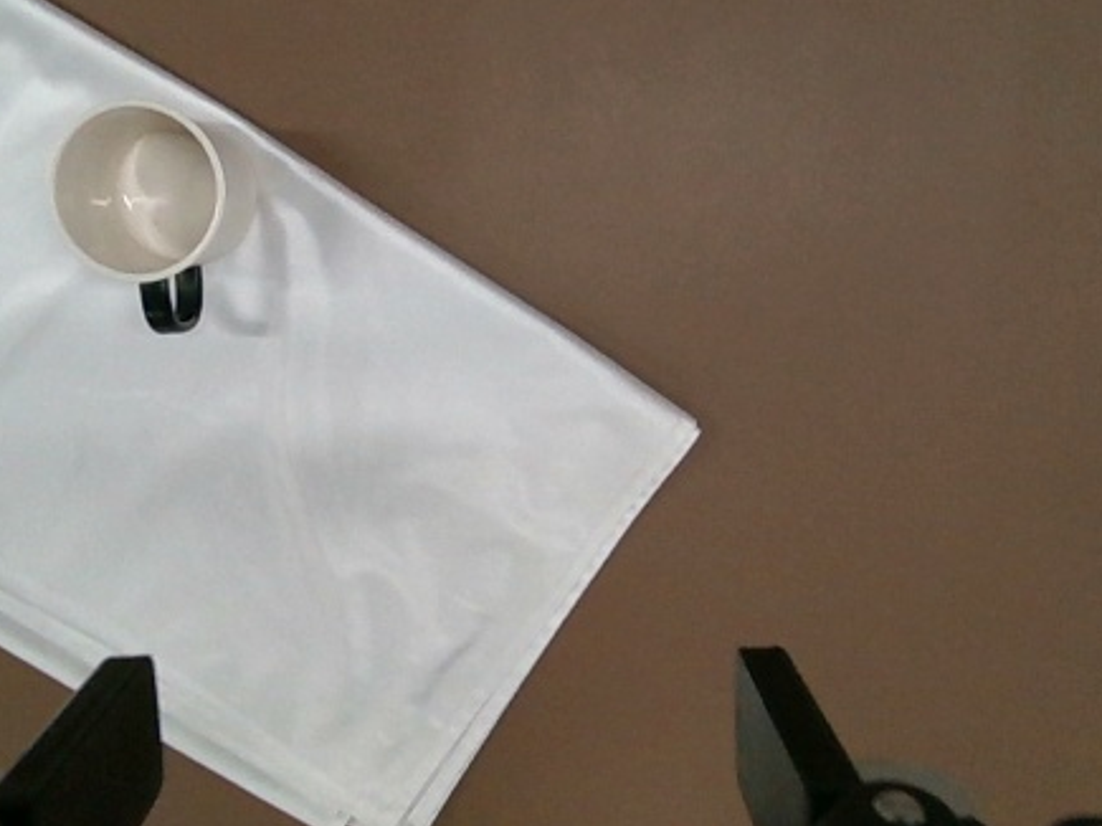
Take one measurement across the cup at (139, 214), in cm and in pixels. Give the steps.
True size ≈ 10.4 cm
Edge pixels: (108, 272), (191, 121)
Size in pixels = √((191 − 108)² + (272 − 121)²) = 172 px
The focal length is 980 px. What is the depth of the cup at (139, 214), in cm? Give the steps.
Depth = focal length × true size ÷ size in pixels = 980 × 10.4 ÷ 172 = 59.3 cm
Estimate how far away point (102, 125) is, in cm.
54.4
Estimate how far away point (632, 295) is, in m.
0.60
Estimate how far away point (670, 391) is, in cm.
60.7
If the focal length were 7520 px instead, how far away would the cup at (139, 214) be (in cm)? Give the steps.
Depth = focal length × true size ÷ size in pixels = 7520 × 10.4 ÷ 172 = 454.7 cm
